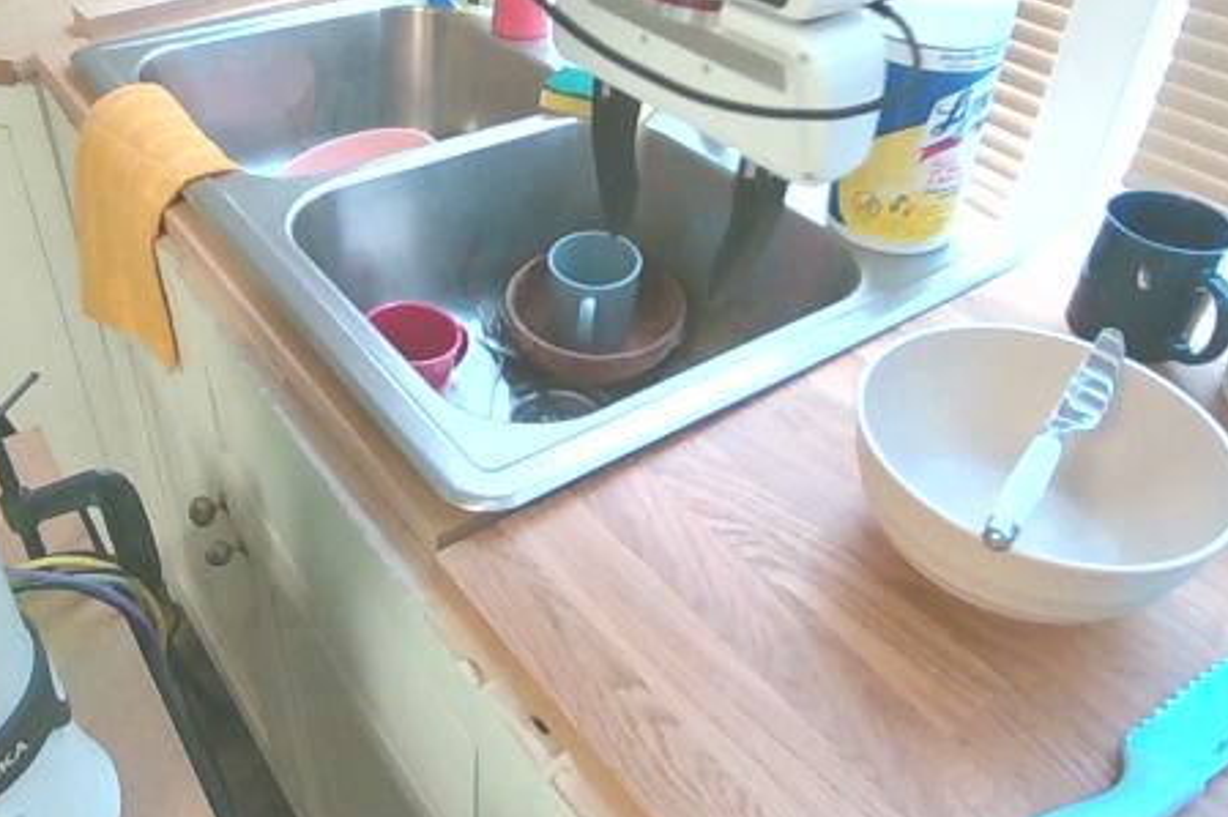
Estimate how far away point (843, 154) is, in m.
0.483
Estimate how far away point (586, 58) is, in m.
0.592
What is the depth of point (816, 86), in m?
0.462
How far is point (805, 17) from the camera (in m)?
0.447
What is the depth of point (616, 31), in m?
0.564
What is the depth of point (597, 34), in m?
0.577
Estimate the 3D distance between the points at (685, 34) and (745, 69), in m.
0.043
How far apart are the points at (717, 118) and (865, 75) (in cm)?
7.7
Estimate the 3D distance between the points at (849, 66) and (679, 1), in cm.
8.8
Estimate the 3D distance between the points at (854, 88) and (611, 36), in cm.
14.7
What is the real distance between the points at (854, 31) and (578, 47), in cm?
17.3
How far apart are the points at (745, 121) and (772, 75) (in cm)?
2.7
